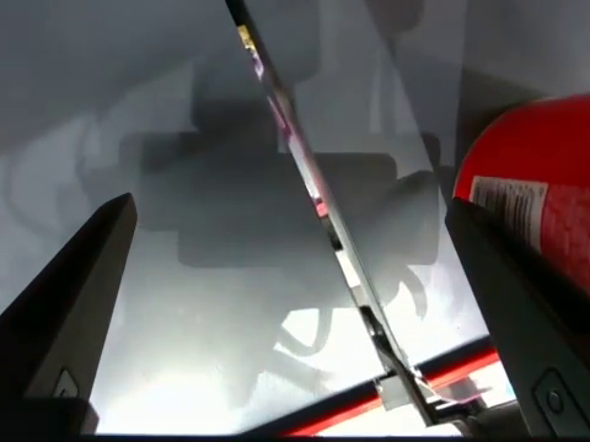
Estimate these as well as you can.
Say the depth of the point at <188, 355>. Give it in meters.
0.160

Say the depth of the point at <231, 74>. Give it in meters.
0.145

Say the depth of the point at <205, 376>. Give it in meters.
0.161

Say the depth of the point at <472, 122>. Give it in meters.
0.151

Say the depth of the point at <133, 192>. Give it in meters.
0.148

